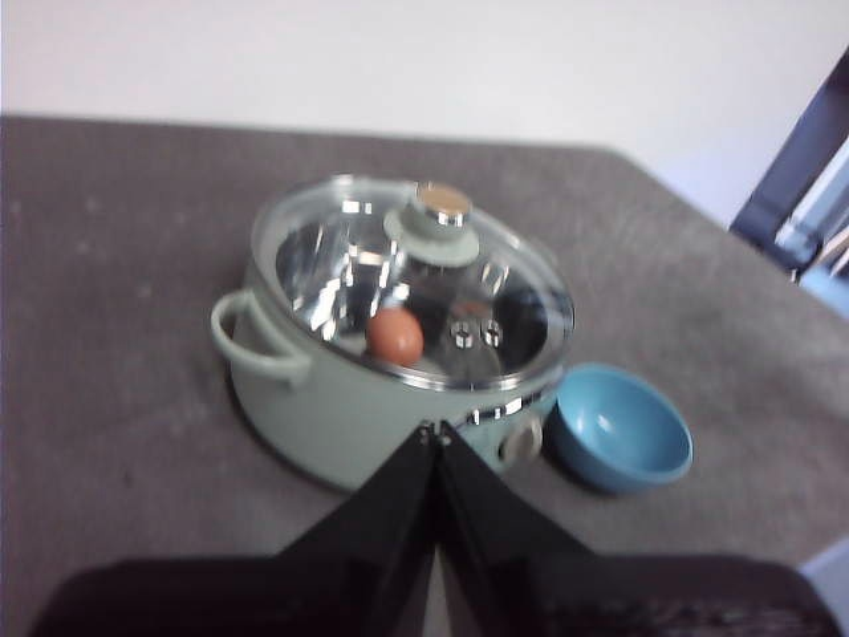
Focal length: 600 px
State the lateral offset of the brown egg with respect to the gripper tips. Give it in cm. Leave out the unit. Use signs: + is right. -3
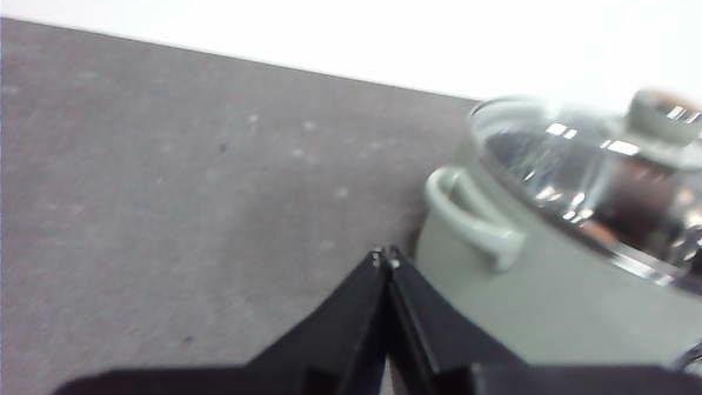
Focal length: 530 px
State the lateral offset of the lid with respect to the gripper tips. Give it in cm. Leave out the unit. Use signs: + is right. 17
